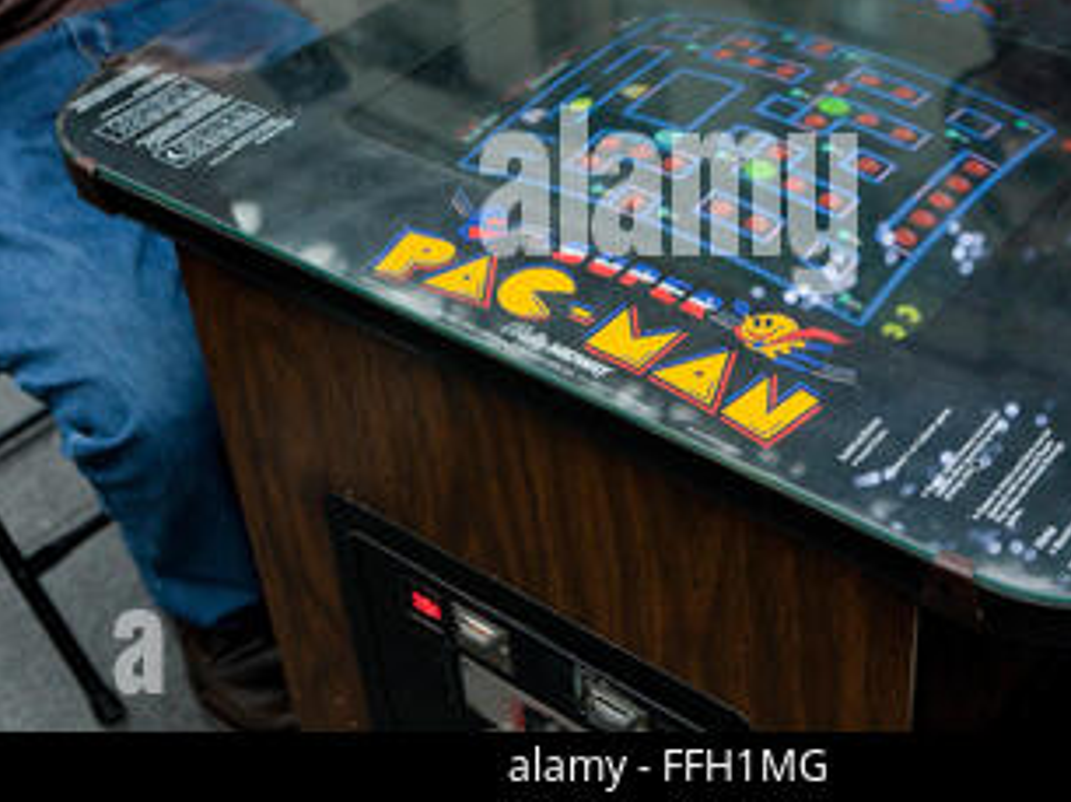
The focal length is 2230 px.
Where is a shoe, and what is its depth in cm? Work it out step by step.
Location: (239, 674)
Edge pixels: (180, 621), (278, 730)
Apparent size = √((278 − 180)² + (730 − 621)²) = 147 px
Real size ≈ 12.8 cm
Depth = focal length × real size ÷ apparent size = 2230 × 12.8 ÷ 147 = 194.2 cm
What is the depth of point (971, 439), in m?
1.281
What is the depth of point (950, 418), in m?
1.293
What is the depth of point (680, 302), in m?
1.365
